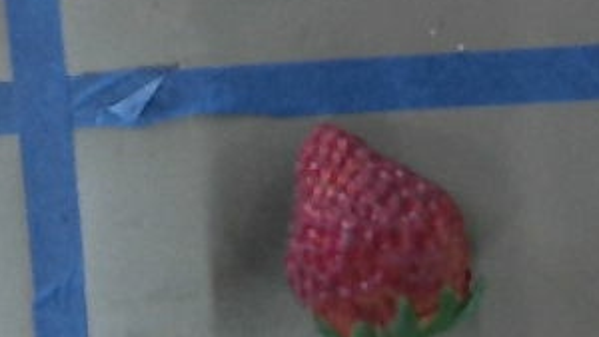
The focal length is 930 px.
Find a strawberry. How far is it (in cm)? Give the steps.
Position in the image: (376, 256)
Edges: (293, 210), (464, 313)
Apparent size = √((464 − 293)² + (313 − 210)²) = 200 px
Physical size ≈ 3.3 cm
Depth = focal length × physical size / apparent size = 930 × 3.3 / 200 = 15.3 cm
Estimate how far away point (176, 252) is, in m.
0.17
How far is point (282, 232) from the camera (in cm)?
17.3
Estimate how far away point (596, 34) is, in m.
0.17
